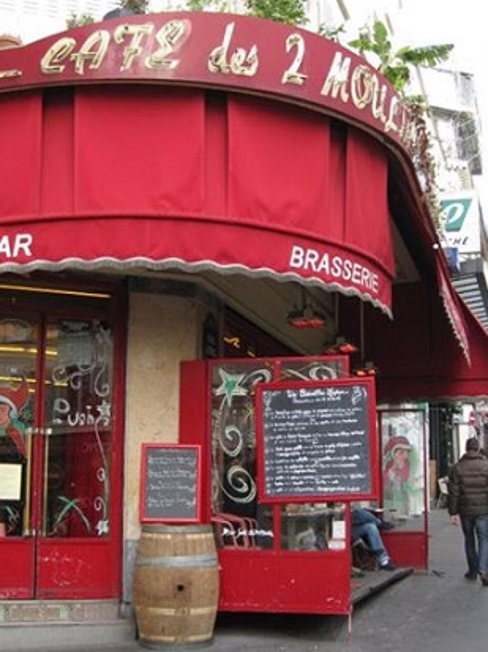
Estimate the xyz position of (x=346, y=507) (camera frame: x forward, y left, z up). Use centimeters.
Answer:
(832, -88, -156)

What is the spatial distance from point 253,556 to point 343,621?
1.22 m

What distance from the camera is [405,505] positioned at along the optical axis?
13.0m

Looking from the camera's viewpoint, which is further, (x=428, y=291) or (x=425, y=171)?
(x=428, y=291)

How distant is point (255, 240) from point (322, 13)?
1032cm

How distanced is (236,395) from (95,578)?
2008 millimetres

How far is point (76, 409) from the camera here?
867 centimetres

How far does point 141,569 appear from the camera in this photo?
7943 mm

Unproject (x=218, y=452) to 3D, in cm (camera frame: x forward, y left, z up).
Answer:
(882, 23, -115)

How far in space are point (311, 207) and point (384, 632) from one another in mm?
3862

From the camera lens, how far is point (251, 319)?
11.1 meters

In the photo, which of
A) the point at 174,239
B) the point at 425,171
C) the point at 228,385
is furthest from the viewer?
the point at 425,171

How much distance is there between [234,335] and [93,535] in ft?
9.82

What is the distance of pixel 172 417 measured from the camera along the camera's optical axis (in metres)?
8.68

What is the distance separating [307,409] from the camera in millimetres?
8455

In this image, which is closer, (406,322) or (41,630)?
(41,630)

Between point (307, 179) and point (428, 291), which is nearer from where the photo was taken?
point (307, 179)

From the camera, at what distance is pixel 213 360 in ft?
28.4

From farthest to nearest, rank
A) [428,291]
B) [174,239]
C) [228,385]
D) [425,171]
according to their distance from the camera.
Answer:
[428,291] → [425,171] → [228,385] → [174,239]

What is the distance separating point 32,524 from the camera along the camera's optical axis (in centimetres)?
839

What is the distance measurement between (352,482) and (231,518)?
3.91 ft

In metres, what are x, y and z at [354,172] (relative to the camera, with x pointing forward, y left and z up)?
(8.36, -0.95, 1.32)

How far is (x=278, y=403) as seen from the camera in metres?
8.55
